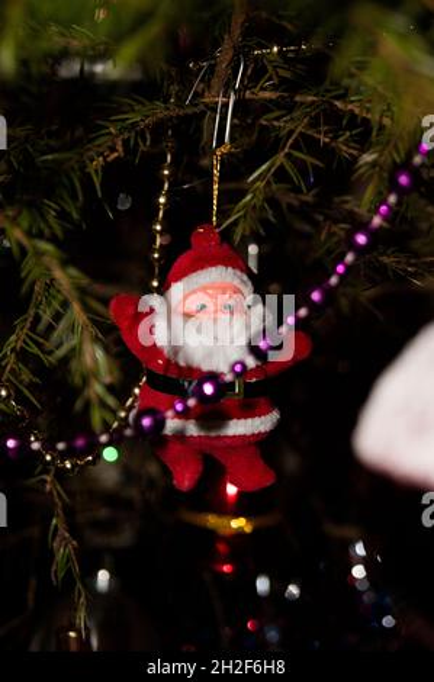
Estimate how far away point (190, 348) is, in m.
0.414
